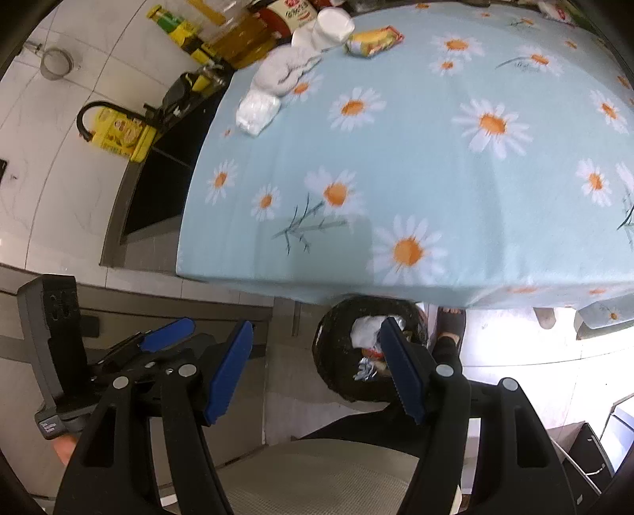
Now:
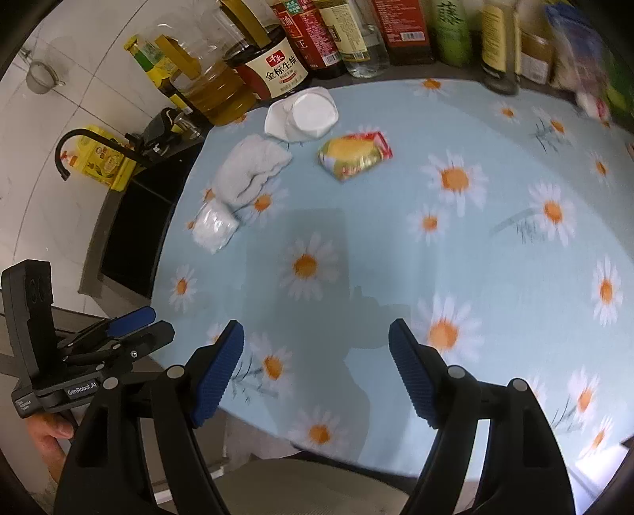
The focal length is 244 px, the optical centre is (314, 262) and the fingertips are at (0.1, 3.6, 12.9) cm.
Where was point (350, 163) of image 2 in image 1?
[373, 43]
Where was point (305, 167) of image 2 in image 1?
[334, 60]
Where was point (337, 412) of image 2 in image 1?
[422, 213]
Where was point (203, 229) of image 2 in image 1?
[247, 109]
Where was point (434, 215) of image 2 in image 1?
[449, 61]
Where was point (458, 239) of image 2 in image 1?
[473, 70]
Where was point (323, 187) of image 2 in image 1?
[353, 65]
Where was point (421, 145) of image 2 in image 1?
[425, 32]
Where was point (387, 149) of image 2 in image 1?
[399, 35]
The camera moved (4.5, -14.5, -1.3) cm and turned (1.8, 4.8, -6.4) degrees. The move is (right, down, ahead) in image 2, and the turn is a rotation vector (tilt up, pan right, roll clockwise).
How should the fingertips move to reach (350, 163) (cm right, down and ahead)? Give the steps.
Match in image 1: (373, 43)
Lens distortion: too large to triangulate
Estimated depth ≈ 21.4 cm
Right of the camera ≈ 3.4 cm
Down from the camera ≈ -9.3 cm
From the fingertips = (right, down, depth) − fingertips = (3.4, -9.3, 21.4) − (0.1, 3.6, 12.9) = (3.3, -12.9, 8.5) cm
Between the fingers? no
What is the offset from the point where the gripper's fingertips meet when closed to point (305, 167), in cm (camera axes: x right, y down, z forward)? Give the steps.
Match in image 1: (334, 60)
Lens distortion: too large to triangulate
Estimated depth ≈ 25.7 cm
Right of the camera ≈ -1.0 cm
Down from the camera ≈ -10.6 cm
From the fingertips = (right, down, depth) − fingertips = (-1.0, -10.6, 25.7) − (0.1, 3.6, 12.9) = (-1.1, -14.2, 12.8) cm
Between the fingers? no
